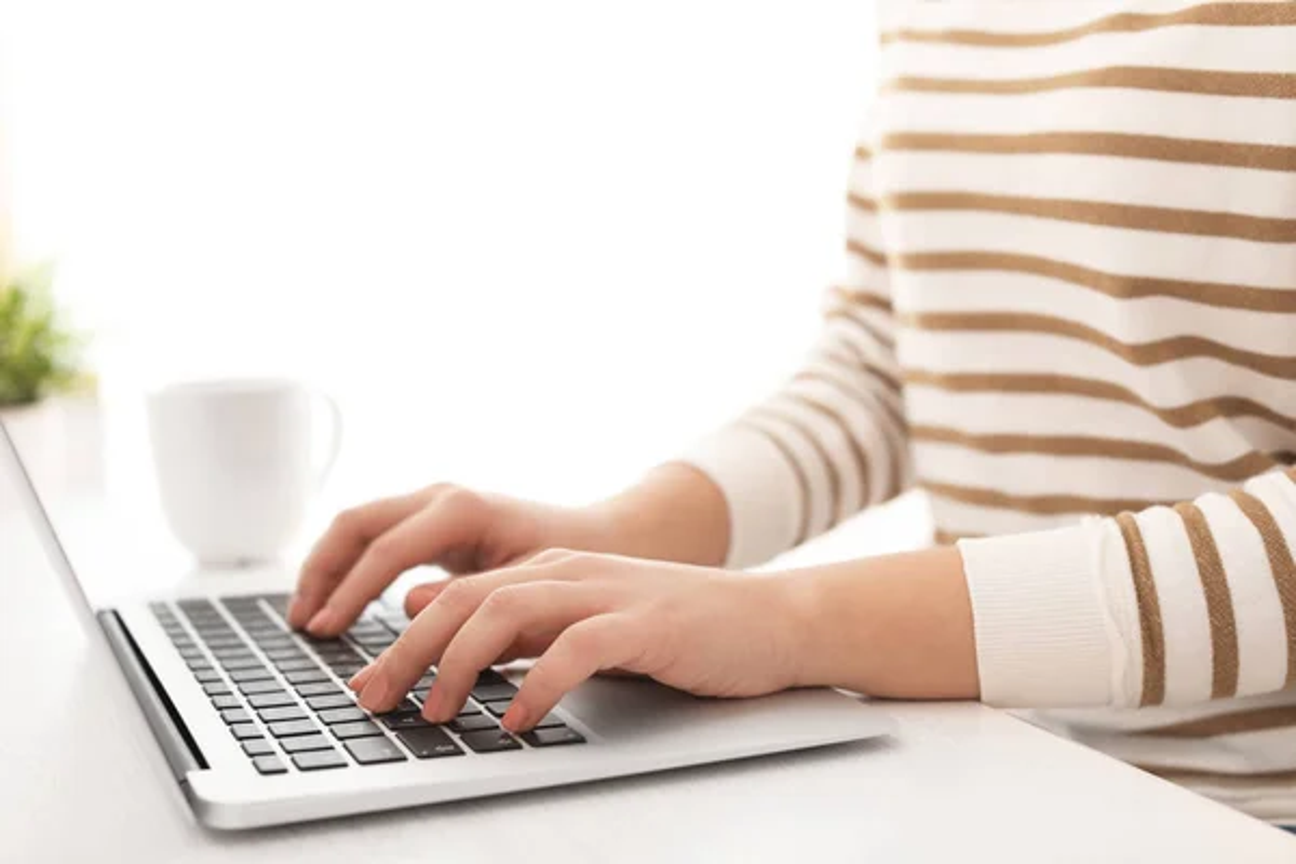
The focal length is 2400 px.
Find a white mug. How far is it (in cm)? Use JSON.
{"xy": [238, 463], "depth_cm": 115.3}
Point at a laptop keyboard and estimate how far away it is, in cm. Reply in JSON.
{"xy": [316, 694], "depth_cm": 86.1}
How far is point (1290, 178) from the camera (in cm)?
98.5
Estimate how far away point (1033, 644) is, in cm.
88.9
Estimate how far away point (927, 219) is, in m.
1.134
